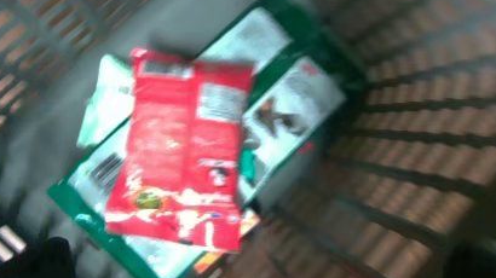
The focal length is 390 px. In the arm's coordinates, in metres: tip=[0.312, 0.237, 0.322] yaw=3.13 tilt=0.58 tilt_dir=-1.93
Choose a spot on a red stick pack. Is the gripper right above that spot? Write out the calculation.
Red stick pack: pixel (171, 202)
Spot straight below the gripper: (192, 186)
Offset right in the picture ≈ -0.017 m
Offset up in the picture ≈ -0.013 m
Picture right, in the arm's axes = (cos(yaw), sin(yaw)) = (cos(3.13), sin(3.13)) = (-1.000, 0.012)
Picture up, in the arm's axes = (-sin(yaw), cos(yaw)) = (-0.012, -1.000)
Move = offset right * picture right + offset up * picture up = -0.017 * (-1.000, 0.012) + (-0.013) * (-0.012, -1.000) = (0.017, 0.013) m
Goal = tip + move = (0.312, 0.237) + (0.017, 0.013) = (0.329, 0.250) m
Distance to move = sqrt(0.017^2 + 0.013^2) = 0.021 m
Lined up (within 0.02 m)? 0.021 >= 0.02, so no
